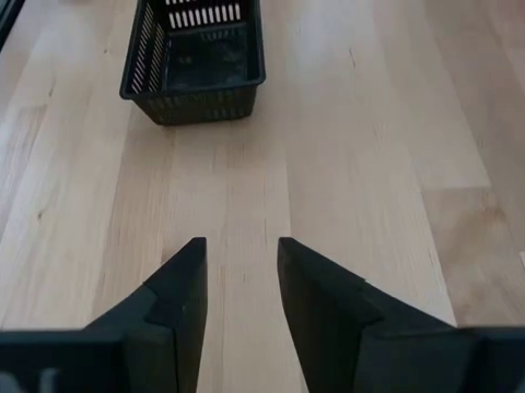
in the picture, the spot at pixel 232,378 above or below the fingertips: below
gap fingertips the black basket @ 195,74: 26.7 cm
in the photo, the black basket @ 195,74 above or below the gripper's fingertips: above
